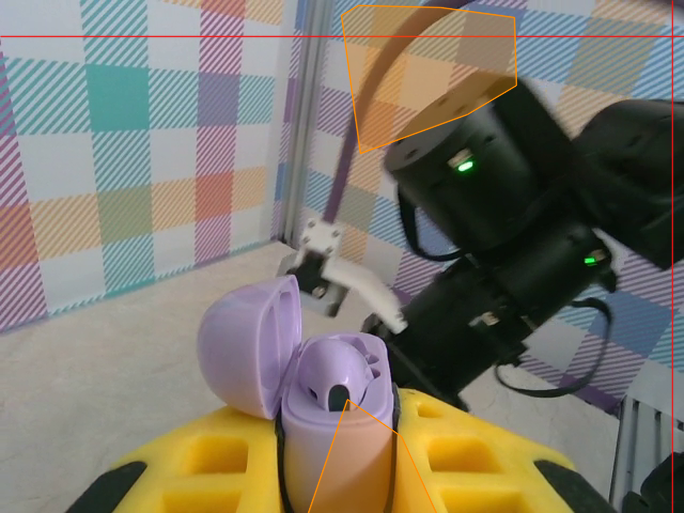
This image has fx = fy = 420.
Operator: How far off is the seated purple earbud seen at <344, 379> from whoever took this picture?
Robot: Approx. 7.0 cm
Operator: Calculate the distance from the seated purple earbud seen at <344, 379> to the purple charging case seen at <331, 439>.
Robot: Approx. 1.0 cm
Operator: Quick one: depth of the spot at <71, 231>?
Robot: Approx. 60.8 cm
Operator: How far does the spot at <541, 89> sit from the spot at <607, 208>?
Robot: Approx. 54.2 cm
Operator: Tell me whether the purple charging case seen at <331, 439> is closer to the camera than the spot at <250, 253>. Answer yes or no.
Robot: Yes
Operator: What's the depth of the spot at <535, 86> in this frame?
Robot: Approx. 64.0 cm
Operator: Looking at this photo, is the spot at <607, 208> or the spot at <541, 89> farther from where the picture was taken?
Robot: The spot at <541, 89>
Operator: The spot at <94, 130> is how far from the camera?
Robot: Approx. 58.1 cm
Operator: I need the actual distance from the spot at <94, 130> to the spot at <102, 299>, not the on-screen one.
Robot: Approx. 27.2 cm
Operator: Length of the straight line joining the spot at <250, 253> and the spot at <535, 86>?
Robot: Approx. 60.1 cm
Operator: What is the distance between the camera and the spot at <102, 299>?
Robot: Approx. 68.7 cm
